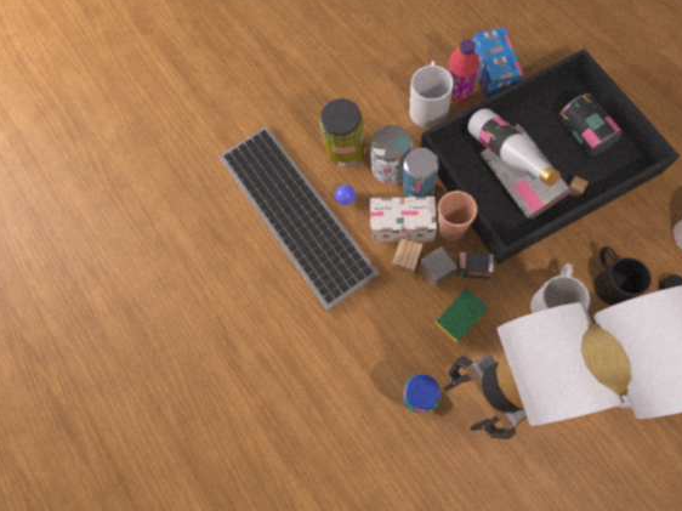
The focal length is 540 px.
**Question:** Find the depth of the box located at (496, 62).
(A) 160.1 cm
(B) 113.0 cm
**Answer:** (B) 113.0 cm

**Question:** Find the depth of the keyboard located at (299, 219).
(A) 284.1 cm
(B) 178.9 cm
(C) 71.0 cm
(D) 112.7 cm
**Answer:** (D) 112.7 cm

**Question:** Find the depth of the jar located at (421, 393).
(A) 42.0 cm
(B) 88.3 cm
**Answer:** (B) 88.3 cm

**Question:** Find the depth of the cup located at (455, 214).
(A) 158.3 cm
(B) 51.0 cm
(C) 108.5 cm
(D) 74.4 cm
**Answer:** (C) 108.5 cm

